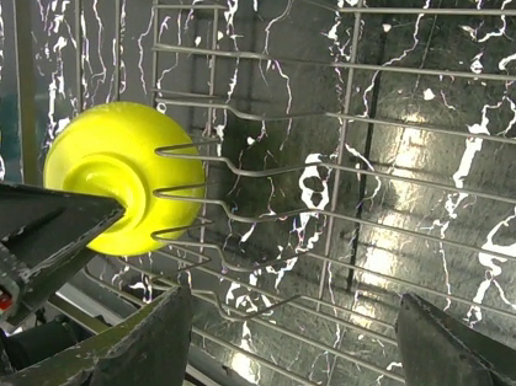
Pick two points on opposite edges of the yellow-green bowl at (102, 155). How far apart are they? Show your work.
True size ≈ 10.0 cm
Edge pixels: (82, 113), (171, 238)
Size in the image = sqrt((171 - 82)^2 + (238 - 113)^2) = 153 px
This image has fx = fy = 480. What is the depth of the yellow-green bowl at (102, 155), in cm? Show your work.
Depth = focal length * true size / size in the image = 480 * 10.0 / 153 = 31.4 cm
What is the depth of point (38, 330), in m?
0.50
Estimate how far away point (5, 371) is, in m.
0.44
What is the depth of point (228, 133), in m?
0.37
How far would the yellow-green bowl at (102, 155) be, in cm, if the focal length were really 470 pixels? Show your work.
Depth = focal length * true size / size in the image = 470 * 10.0 / 153 = 30.7 cm
